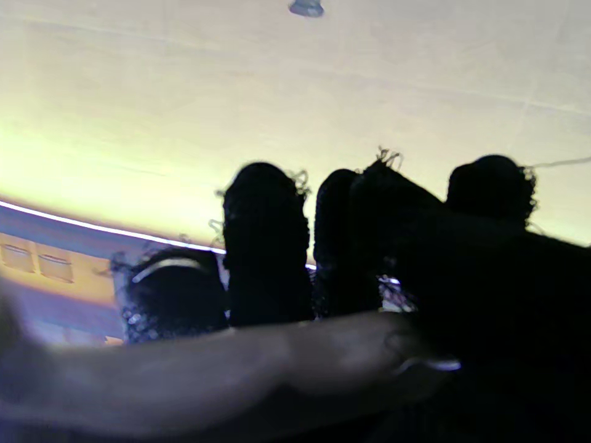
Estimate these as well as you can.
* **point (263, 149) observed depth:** 0.29 m
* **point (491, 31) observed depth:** 0.22 m
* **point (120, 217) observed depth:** 0.33 m
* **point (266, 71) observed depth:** 0.27 m
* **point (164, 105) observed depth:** 0.29 m
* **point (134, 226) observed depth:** 0.33 m
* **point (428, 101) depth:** 0.25 m
